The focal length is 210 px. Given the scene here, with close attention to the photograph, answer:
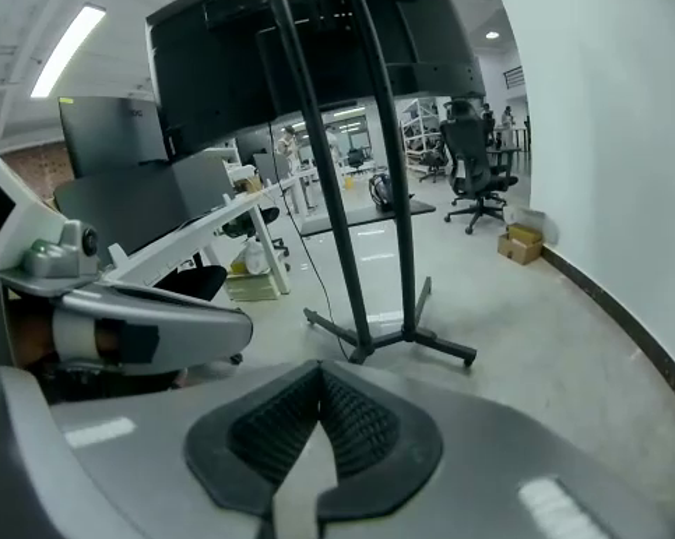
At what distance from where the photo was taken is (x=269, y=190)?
1345mm

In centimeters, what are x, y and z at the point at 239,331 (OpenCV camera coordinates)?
(-5.4, 3.5, 10.7)

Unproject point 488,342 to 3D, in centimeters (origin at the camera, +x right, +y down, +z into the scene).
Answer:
(67.6, 33.1, 82.3)

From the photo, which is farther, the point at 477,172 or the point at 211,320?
the point at 477,172

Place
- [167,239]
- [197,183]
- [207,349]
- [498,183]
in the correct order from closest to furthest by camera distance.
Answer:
[207,349] → [167,239] → [197,183] → [498,183]

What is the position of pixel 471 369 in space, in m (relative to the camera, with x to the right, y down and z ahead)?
(0.541, 0.403, 0.740)

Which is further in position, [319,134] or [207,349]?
[319,134]

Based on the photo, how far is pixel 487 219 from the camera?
200.4 cm

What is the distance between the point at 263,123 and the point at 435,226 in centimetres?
196.7

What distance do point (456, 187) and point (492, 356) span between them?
60.93 inches

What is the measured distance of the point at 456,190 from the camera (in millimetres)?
1757

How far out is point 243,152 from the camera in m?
1.276

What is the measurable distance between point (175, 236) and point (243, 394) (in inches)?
29.82

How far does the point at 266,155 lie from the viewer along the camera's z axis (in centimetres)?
140.4

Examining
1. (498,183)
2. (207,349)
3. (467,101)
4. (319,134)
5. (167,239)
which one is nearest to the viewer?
(207,349)

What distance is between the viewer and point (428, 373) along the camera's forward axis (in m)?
0.774

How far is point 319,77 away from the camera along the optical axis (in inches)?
18.91

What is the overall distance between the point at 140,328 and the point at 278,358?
1.020 m

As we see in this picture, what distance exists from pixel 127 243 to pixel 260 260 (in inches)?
35.87

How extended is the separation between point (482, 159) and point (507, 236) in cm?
67.5

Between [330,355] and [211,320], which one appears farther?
[330,355]

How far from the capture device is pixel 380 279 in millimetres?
1444

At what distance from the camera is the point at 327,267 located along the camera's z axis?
5.712 ft
